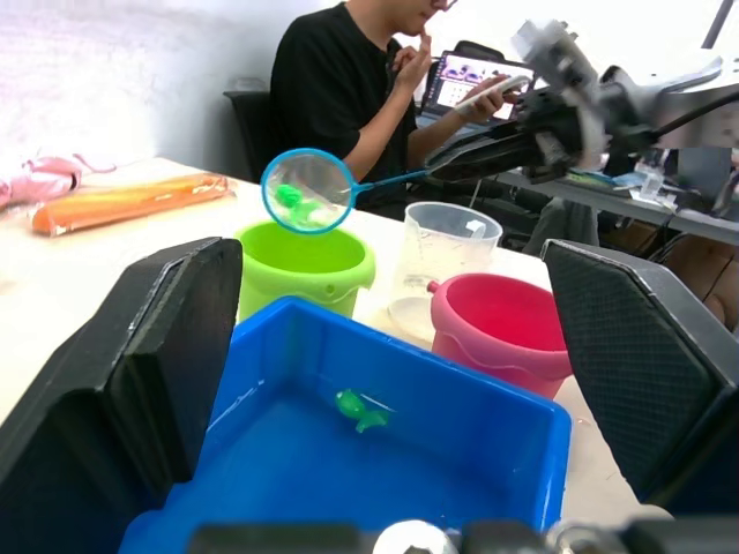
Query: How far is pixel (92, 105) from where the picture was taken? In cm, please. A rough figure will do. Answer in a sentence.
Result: From where the picture was taken, pixel (92, 105) is about 72 centimetres away.
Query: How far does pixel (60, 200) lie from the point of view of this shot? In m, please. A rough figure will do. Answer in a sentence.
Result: In this image, the depth of pixel (60, 200) is roughly 0.52 metres.
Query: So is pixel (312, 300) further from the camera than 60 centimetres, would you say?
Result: no
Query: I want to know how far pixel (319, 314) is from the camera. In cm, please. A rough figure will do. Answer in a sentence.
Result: In this image, the depth of pixel (319, 314) is roughly 30 centimetres.
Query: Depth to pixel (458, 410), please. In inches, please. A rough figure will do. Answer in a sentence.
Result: Looking through the camera, pixel (458, 410) is about 11 inches away.
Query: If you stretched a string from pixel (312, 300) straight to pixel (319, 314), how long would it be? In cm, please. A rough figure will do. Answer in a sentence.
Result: Going straight from pixel (312, 300) to pixel (319, 314) covers 2 centimetres.
